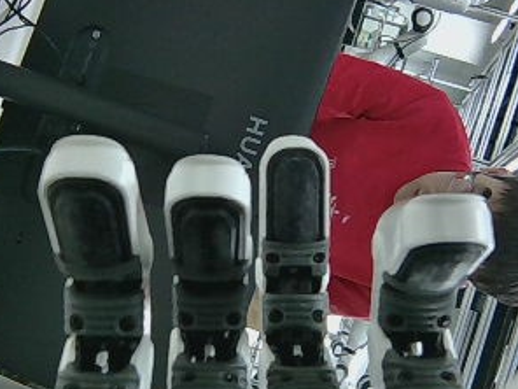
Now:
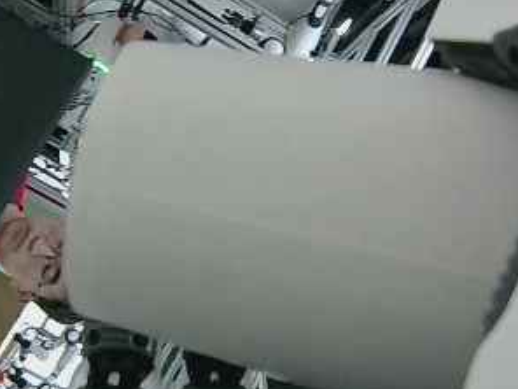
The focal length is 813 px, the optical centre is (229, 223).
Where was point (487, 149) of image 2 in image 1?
out of view
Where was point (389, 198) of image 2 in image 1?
out of view
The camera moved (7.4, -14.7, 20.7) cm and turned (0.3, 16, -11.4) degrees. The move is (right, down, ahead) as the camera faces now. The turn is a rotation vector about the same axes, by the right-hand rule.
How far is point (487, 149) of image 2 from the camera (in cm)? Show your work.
In image 1: out of view, so can't triangulate
Depth by eye: about 11.9 cm
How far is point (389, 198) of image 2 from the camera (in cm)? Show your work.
In image 1: out of view, so can't triangulate
Depth by eye: about 11.9 cm
